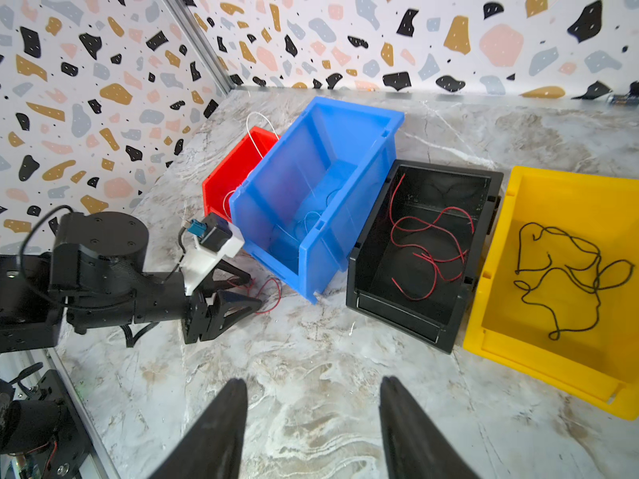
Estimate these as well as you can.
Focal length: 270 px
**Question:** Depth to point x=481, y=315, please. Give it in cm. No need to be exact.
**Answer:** 25cm

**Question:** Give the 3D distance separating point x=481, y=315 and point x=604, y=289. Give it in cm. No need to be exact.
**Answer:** 14cm

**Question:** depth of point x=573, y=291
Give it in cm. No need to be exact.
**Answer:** 28cm

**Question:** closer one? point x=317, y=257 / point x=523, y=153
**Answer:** point x=317, y=257

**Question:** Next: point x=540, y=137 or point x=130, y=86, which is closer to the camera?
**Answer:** point x=540, y=137

